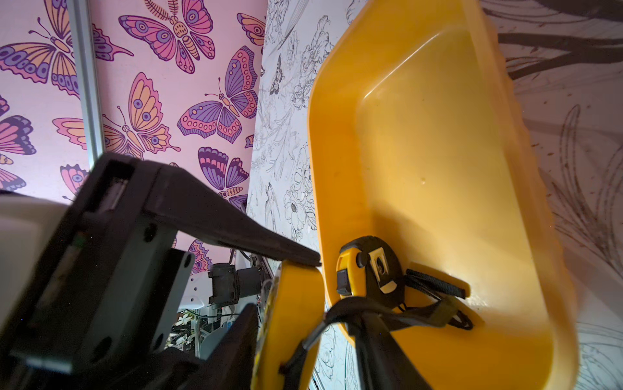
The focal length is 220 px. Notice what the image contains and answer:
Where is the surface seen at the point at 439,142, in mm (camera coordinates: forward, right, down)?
(181, 110, -37)

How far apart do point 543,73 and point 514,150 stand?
0.271 ft

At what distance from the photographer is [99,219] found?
0.068 metres

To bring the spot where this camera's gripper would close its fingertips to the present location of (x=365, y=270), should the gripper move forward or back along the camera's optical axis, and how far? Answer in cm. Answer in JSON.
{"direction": "forward", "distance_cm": 9.6}

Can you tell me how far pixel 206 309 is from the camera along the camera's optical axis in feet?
1.452

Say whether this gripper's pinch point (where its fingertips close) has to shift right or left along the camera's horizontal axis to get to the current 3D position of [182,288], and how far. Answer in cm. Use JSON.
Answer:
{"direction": "left", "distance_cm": 6.4}

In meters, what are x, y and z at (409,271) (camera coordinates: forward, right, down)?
(0.198, 0.093, 0.068)

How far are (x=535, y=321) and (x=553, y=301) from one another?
0.073 meters

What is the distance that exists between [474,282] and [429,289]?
35 mm

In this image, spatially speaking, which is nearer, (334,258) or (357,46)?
(357,46)

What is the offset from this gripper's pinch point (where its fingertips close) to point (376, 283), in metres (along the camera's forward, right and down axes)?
(0.095, 0.060, 0.024)

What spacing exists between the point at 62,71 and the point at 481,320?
2.723 ft

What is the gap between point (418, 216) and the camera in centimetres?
19.6

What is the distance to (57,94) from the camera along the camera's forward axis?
1.659 ft

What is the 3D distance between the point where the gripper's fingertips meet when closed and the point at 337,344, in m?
0.259

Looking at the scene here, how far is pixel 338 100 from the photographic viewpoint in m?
0.240

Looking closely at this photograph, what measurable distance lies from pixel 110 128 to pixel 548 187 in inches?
31.75

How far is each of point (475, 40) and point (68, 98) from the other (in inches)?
30.50

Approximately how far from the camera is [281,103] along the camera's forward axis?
0.481 meters

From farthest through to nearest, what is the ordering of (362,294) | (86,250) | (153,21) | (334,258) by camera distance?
(153,21) > (334,258) > (362,294) > (86,250)

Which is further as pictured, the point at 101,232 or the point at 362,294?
the point at 362,294

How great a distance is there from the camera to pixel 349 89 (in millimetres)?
234

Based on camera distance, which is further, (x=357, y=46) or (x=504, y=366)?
(x=357, y=46)

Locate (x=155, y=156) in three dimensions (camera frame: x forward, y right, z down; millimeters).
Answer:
(640, -441, -95)

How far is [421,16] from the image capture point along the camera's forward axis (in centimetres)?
16.6

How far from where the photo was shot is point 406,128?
0.677ft

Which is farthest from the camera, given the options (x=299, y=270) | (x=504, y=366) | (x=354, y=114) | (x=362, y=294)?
(x=354, y=114)
